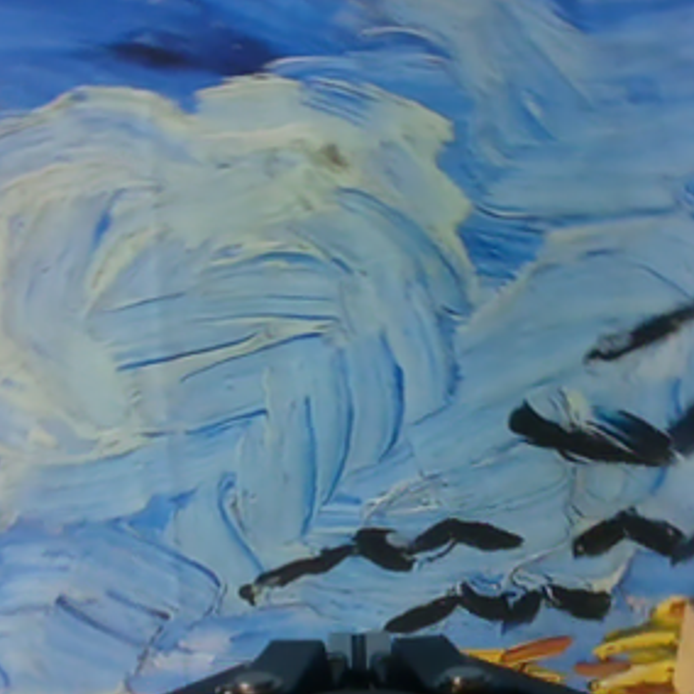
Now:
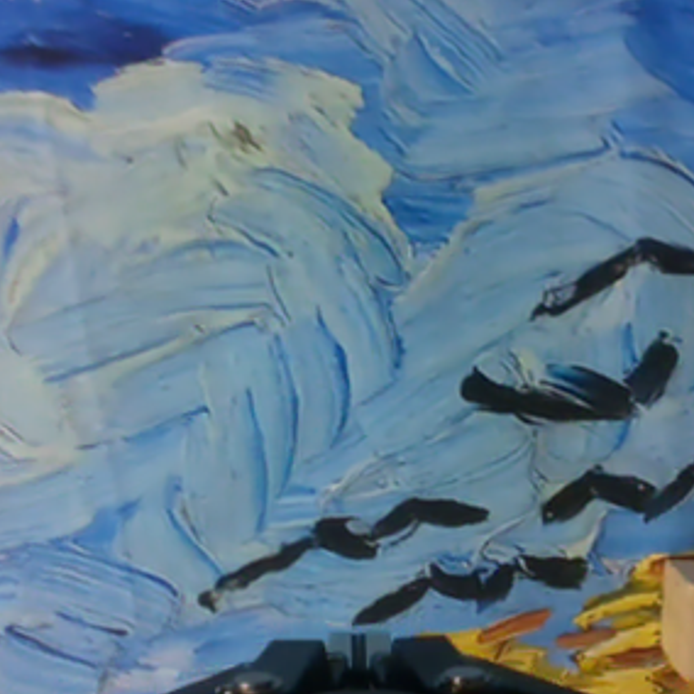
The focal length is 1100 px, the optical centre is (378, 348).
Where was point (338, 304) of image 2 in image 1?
[403, 326]
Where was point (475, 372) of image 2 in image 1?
[524, 406]
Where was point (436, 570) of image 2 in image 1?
[467, 589]
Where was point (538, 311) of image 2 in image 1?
[592, 355]
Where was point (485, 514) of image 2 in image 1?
[518, 541]
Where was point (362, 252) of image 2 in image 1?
[432, 280]
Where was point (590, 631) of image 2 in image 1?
[607, 662]
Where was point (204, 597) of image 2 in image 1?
[244, 590]
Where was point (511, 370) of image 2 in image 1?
[559, 407]
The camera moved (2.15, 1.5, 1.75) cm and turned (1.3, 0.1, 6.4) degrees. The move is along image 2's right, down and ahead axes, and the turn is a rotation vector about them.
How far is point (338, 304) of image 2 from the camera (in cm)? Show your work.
Same point in image 1: (403, 326)
Lens distortion: small
With the camera's turn undone = (403, 326) rotated by (-1.3, -0.1, -6.4) degrees = (400, 348)
Disparity in x = 400 - 338 = 62 px
Pixels from centre = 400 - 378 = 22 px
Depth = (focal length * move right - pixels from centre * move ahead) / disparity = (1100 * 2.15 - 22 * 1.75) / 62 = (2365 - 38.5) / 62 = 2326.5 / 62 = 37.5 cm
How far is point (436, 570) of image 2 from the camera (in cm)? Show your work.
Same point in image 1: (467, 589)
Lens distortion: small
With the camera's turn undone = (467, 589) rotated by (-1.3, -0.1, -6.4) degrees = (493, 604)
Disparity in x = 493 - 436 = 57 px
Pixels from centre = 493 - 378 = 115 px
Depth = (focal length * move right - pixels from centre * move ahead) / disparity = (1100 * 2.15 - 115 * 1.75) / 57 = (2365 - 201.25) / 57 = 2163.75 / 57 = 38.0 cm
